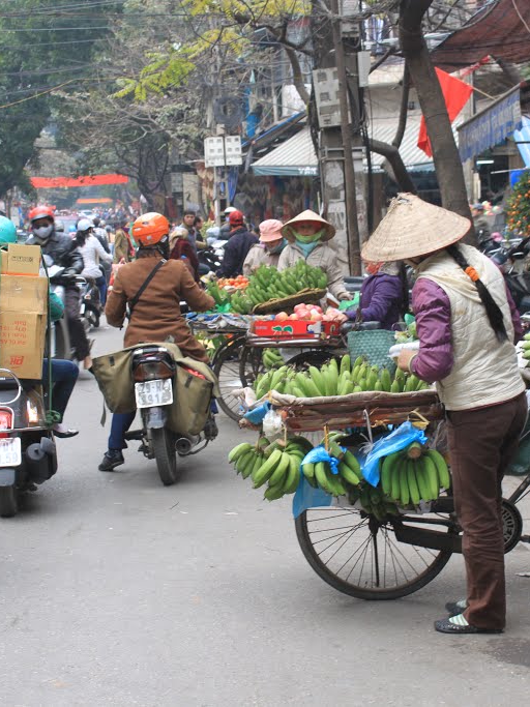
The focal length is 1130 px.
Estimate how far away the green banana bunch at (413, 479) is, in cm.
512.5
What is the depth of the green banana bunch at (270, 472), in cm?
522.7
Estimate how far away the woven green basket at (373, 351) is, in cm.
621.5
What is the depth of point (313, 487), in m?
5.273
